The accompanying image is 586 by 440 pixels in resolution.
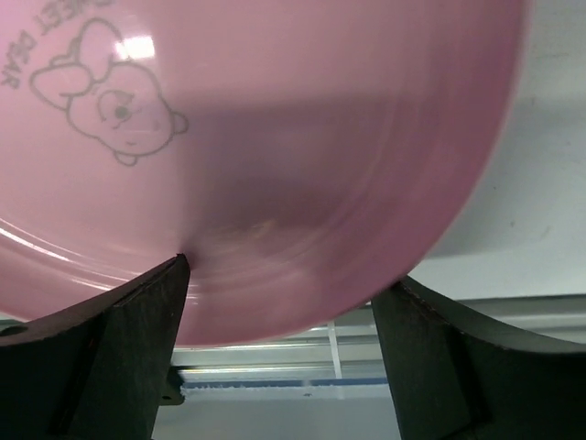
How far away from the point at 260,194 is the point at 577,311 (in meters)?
0.167

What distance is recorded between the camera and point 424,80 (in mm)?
90

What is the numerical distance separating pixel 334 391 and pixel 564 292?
0.494 ft

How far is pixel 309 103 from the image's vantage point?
101 millimetres

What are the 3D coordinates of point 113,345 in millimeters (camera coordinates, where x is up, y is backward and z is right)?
(-30, -88, -44)

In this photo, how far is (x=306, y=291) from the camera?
0.461 feet

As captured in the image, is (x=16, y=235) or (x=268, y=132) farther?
(x=16, y=235)

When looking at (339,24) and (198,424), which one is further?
(198,424)

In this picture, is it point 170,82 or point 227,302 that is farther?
point 227,302

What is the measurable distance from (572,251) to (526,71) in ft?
0.287

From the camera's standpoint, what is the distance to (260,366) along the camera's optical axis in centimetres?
22.3

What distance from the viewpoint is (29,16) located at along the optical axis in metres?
0.090

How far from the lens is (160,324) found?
119 mm

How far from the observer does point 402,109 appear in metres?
0.097

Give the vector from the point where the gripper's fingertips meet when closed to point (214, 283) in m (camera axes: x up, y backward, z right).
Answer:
(-0.008, -0.002, -0.026)

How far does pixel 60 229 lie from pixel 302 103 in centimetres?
10.7

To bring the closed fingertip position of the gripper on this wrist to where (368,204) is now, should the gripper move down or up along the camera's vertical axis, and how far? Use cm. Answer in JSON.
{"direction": "up", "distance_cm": 2.3}

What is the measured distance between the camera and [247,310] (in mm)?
150

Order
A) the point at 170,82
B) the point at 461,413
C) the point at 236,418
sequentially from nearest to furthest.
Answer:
the point at 461,413 → the point at 170,82 → the point at 236,418

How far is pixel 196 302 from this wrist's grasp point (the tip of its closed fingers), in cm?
4.0

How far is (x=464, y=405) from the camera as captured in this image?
67 millimetres

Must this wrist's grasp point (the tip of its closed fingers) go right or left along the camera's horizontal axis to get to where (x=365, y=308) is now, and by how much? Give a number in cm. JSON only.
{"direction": "right", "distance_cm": 4.3}

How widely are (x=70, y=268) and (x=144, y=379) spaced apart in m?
0.071

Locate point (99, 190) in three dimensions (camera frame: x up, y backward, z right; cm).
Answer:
(1.1, -12.6, -6.8)

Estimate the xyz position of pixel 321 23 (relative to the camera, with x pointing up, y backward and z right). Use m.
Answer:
(0.049, -0.087, 0.007)

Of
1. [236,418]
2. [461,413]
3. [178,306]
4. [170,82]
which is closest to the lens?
[461,413]

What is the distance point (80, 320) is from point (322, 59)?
0.286 feet
